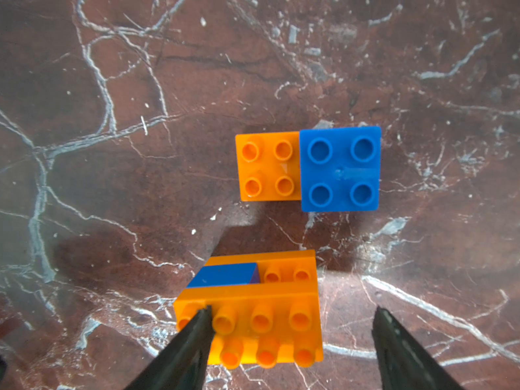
Q: To reach the blue square seen at (339, 158) from the image centre, should the gripper move towards or away from the image's right edge?
A: towards
Q: Suppose the picture is mirrored left-to-right. Is the blue square seen at (339, 158) then to the right or left of the blue brick seen at (232, 274)?
A: left
